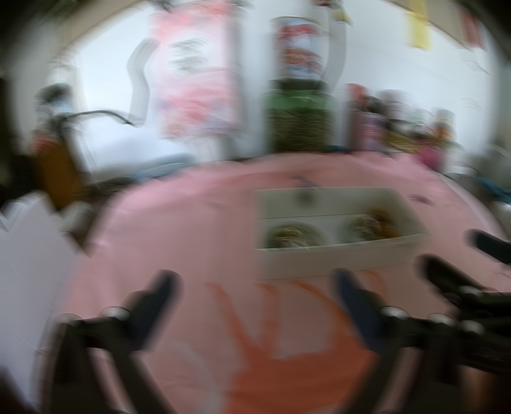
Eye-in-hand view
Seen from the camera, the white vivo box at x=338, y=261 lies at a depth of 0.166 meters.
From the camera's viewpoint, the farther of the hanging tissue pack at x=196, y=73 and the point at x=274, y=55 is the point at x=274, y=55.
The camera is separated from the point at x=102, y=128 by 0.349 meters.
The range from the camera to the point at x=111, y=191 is 0.375 meters.
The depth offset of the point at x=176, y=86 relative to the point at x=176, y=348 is 0.103 meters.
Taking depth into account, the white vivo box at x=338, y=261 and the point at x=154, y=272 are 0.203 meters apart.
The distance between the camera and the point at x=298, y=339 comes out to 0.141 meters.
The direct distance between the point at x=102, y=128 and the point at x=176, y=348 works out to 0.515 meters.
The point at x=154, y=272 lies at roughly 0.205 meters from the camera.
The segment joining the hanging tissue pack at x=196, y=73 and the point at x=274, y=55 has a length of 0.167 meters.
